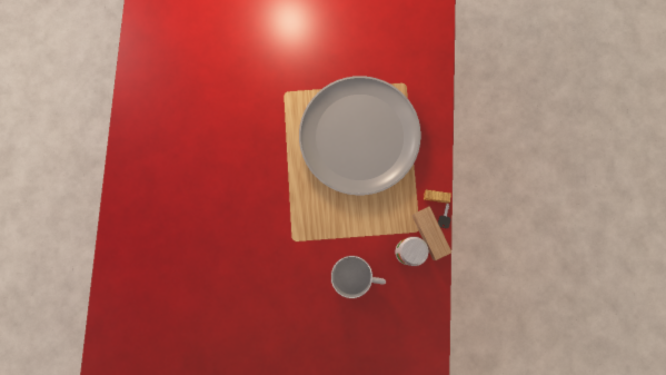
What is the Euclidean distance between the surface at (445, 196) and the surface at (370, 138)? ~20 cm.
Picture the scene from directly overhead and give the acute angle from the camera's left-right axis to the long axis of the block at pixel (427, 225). ~65 deg.
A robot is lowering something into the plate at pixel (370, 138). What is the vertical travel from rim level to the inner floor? ~2 cm.
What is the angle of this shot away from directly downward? ~8 deg.
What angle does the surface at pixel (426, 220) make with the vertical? ~89 deg.
